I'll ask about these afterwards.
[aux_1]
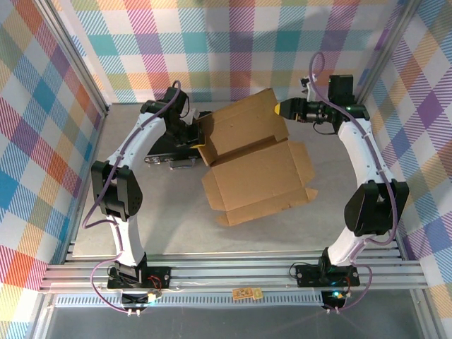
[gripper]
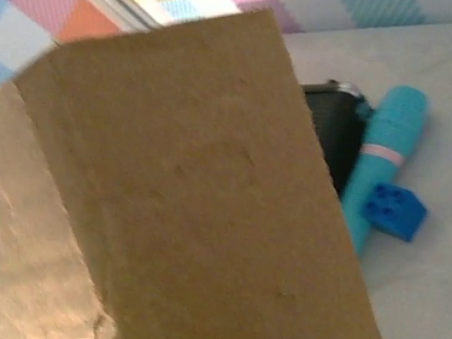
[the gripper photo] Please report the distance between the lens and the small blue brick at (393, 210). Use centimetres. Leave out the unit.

38

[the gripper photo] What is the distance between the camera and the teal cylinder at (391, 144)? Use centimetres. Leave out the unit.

41

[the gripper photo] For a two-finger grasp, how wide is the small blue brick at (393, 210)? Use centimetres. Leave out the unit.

5

